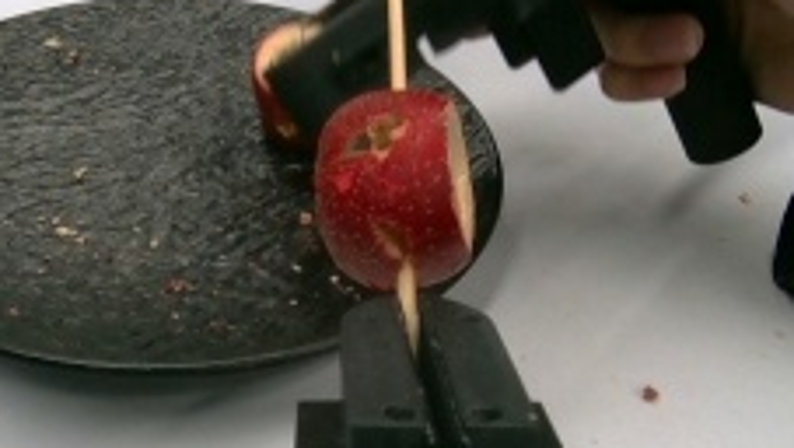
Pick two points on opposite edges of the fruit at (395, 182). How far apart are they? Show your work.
Physical span ≈ 2.4 cm
Edges: (395, 92), (395, 285)
Apparent span = 285 − 92 = 193 px
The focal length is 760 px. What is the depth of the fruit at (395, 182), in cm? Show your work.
Distance from the camera = focal length × physical span / apparent span = 760 × 2.4 / 193 = 9.5 cm
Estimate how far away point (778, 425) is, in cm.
21.0
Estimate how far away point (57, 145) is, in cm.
25.6
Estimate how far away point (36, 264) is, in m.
0.211
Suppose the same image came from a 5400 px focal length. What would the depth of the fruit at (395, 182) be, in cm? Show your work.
Distance from the camera = focal length × physical span / apparent span = 5400 × 2.4 / 193 = 67.2 cm
